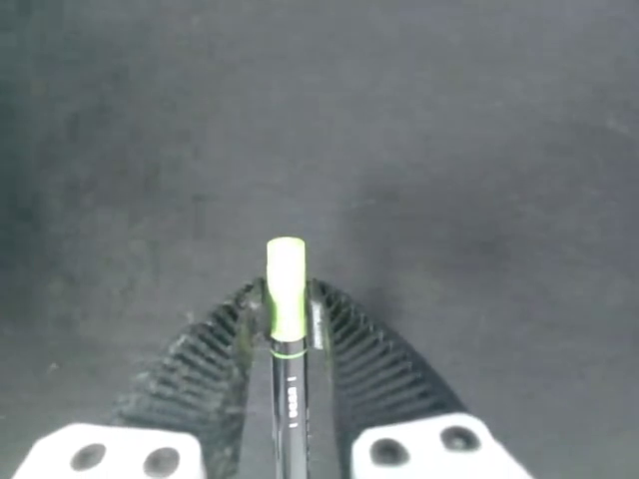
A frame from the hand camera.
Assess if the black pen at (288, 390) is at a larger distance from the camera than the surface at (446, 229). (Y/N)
N
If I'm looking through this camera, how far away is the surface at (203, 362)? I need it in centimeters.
9.7 cm
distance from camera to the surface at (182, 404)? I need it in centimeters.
8.8 cm
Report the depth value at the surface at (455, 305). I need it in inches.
6.5 in
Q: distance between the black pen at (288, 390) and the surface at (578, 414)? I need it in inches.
5.3 in
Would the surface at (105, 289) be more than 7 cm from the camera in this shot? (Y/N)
Y
